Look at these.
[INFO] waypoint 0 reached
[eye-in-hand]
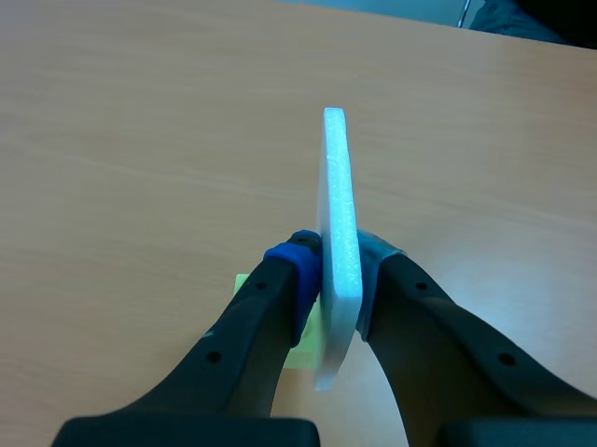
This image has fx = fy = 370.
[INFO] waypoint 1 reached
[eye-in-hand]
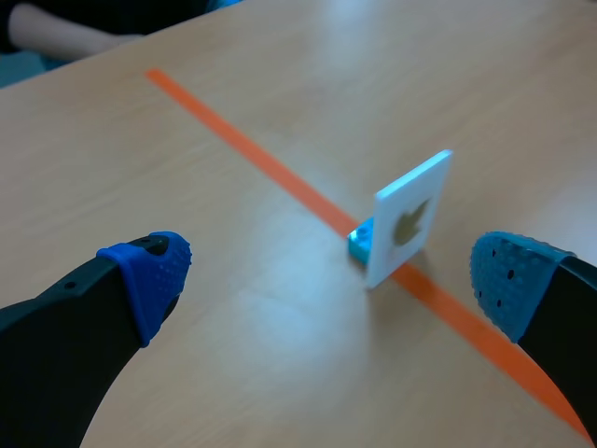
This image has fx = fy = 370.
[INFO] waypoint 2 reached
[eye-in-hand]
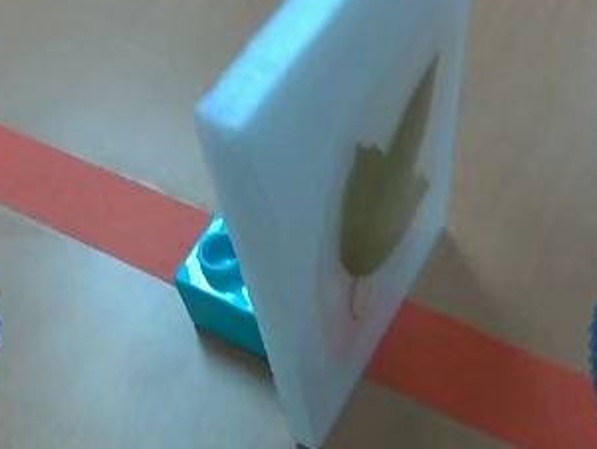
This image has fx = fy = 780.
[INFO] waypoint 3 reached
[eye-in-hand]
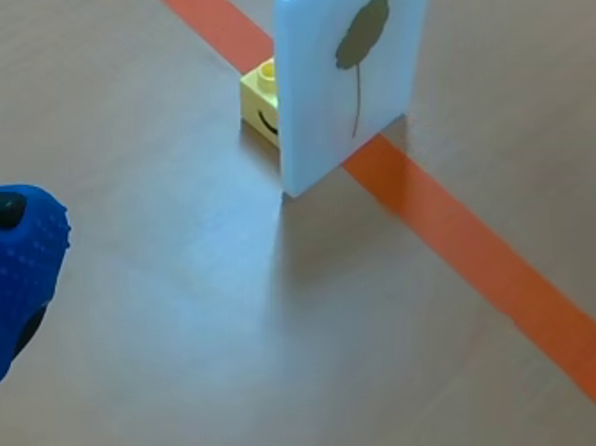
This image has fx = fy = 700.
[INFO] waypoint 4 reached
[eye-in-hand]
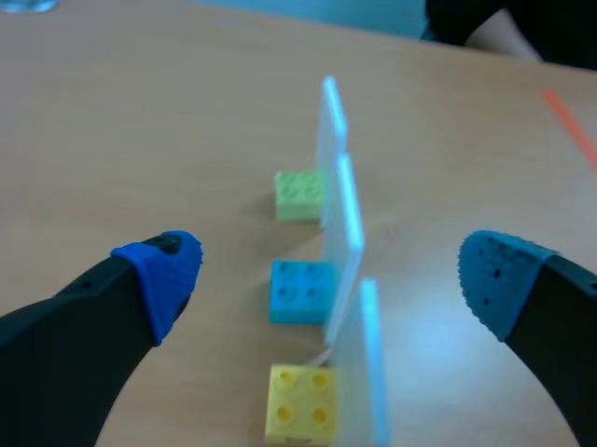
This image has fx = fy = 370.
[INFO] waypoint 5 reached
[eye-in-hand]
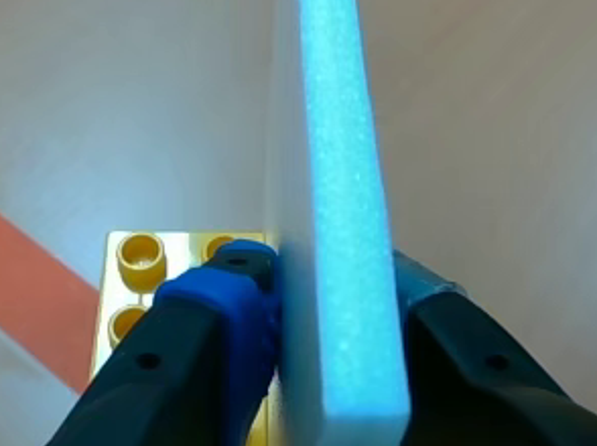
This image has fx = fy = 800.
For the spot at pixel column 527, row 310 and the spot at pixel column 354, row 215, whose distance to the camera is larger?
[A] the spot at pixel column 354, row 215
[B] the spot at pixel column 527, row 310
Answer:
[B]
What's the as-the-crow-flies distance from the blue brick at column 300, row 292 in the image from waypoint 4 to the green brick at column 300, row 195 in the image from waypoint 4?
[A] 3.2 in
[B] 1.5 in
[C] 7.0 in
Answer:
[A]
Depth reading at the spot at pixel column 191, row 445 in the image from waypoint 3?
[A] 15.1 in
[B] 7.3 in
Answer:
[B]
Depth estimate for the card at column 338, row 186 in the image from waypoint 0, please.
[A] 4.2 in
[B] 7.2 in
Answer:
[A]
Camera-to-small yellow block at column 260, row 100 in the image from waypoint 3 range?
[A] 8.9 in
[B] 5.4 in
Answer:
[A]
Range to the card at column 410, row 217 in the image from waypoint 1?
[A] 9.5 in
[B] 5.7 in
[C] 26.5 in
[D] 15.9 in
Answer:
[A]
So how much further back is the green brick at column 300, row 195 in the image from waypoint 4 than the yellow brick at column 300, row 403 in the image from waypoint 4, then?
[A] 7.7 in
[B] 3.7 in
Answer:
[B]
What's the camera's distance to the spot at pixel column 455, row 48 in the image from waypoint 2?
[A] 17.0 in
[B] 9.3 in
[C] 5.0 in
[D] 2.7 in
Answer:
[C]
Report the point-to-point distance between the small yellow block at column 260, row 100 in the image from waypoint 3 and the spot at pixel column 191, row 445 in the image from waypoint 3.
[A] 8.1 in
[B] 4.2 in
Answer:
[B]
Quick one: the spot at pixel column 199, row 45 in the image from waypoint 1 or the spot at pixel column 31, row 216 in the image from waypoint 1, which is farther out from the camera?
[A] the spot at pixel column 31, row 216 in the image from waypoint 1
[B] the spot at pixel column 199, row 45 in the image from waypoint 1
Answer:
[B]
